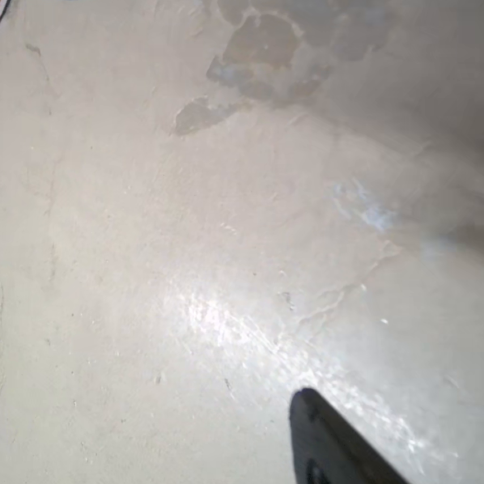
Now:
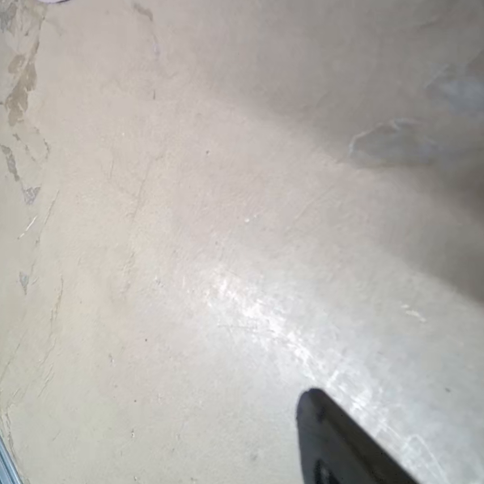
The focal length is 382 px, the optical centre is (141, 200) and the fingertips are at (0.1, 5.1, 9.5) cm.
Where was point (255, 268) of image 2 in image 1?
[136, 227]
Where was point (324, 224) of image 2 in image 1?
[169, 180]
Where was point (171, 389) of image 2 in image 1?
[97, 349]
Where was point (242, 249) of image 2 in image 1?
[125, 215]
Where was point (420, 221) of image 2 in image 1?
[219, 163]
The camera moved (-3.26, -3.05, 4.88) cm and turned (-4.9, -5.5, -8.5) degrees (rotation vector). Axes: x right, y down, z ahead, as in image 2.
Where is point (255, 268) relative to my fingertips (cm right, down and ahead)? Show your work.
Match in image 1: (136, 227)
Lens distortion: small
Without the rotation = (136, 227) rotated by (4.9, 5.5, 8.5) degrees = (171, 196)
Parallax in x = 171 - 255 = -84 px
Pixels from centre = 171 - 141 = 30 px
Depth = (focal length · move right - pixels from centre · move ahead) / parallax = (382 · (-3.26) - 30 · 4.88) / (-84) = (-1245.32 - 146.4) / (-84) = -1391.72 / (-84) = 16.6 cm
Right of the camera ≈ 5.0 cm
Down from the camera ≈ 2.8 cm
From the fingertips = (right, down, depth) - fingertips = (5.0, 2.8, 16.6) - (0.1, 5.1, 9.5) = (4.9, -2.3, 7.1) cm
Between the fingers? no
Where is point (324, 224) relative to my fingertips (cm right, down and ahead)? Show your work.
Match in image 1: (169, 180)
Lens distortion: small
Without the rotation = (169, 180) rotated by (4.9, 5.5, 8.5) degrees = (212, 154)
Parallax in x = 212 - 324 = -112 px
Pixels from centre = 212 - 141 = 71 px
Depth = (focal length · move right - pixels from centre · move ahead) / parallax = (382 · (-3.26) - 71 · 4.88) / (-112) = (-1245.32 - 346.48) / (-112) = -1591.8 / (-112) = 14.2 cm
Right of the camera = (x - centre x) · depth / focal length = (324 - 141) · 14.2 / 382 = 6.8 cm
Down from the camera = (y - centre y) · depth / focal length = (224 - 200) · 14.2 / 382 = 0.9 cm
From the fingertips = (right, down, depth) - fingertips = (6.8, 0.9, 14.2) - (0.1, 5.1, 9.5) = (6.7, -4.2, 4.7) cm
Between the fingers? no
